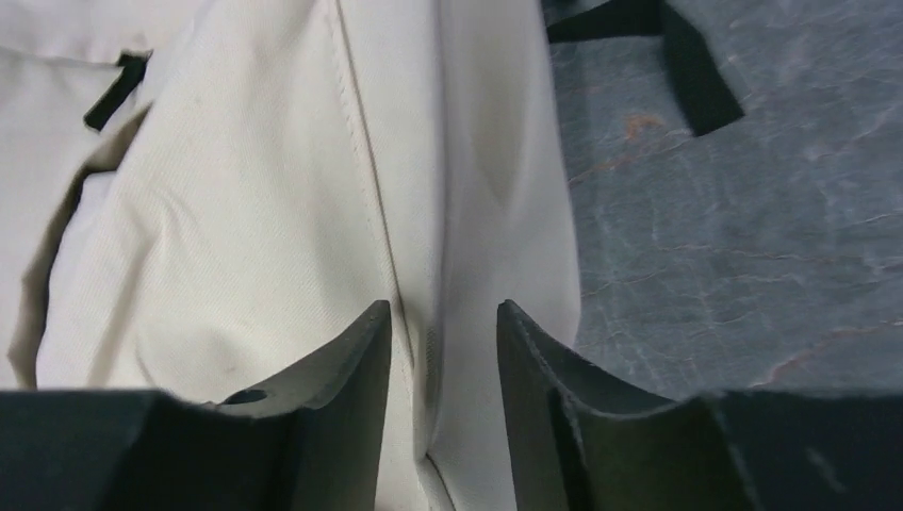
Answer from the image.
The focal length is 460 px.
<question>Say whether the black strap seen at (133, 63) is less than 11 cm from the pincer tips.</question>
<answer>No</answer>
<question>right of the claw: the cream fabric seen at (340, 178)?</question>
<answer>No</answer>
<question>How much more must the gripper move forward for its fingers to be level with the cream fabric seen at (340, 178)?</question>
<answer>2.7 cm</answer>
